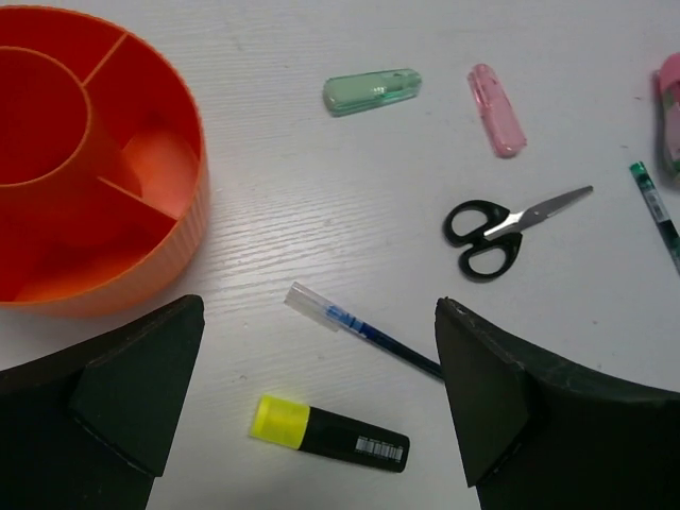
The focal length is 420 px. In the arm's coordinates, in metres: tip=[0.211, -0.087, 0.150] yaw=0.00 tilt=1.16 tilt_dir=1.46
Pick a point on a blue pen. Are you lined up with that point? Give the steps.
Blue pen: pixel (301, 298)
Where the gripper would land if lowered vertically: (274, 335)
Gap right in the image ≈ 0.017 m
Gap up in the image ≈ 0.026 m
Image right, in the arm's axes = (cos(yaw), sin(yaw)) = (cos(0.00), sin(0.00)) = (1.000, 0.000)
Image up, in the arm's axes = (-sin(yaw), cos(yaw)) = (0.000, 1.000)
Move = gap right · image right + gap up · image up = 0.017 · (1.000, 0.000) + 0.026 · (0.000, 1.000) = (0.017, 0.026) m
Target = tip + move = (0.211, -0.087) + (0.017, 0.026) = (0.228, -0.061) m
Length of the move = √(0.017² + 0.026²) = 0.031 m
Lined up (within 0.02 m)? 0.031 ≥ 0.02, so no
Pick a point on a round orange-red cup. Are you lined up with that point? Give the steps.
Round orange-red cup: pixel (104, 190)
Where the gripper would land if lowered vertically: (274, 335)
Gap right in the image ≈ -0.093 m
Gap up in the image ≈ 0.059 m
Image right, in the arm's axes = (cos(yaw), sin(yaw)) = (cos(0.00), sin(0.00)) = (1.000, 0.000)
Image up, in the arm's axes = (-sin(yaw), cos(yaw)) = (0.000, 1.000)
Move = gap right · image right + gap up · image up = -0.093 · (1.000, 0.000) + 0.059 · (0.000, 1.000) = (-0.093, 0.059) m
Target = tip + move = (0.211, -0.087) + (-0.093, 0.059) = (0.118, -0.028) m
Length of the move = √((-0.093)² + 0.059²) = 0.110 m
Lined up (within 0.02 m)? 0.110 ≥ 0.02, so no
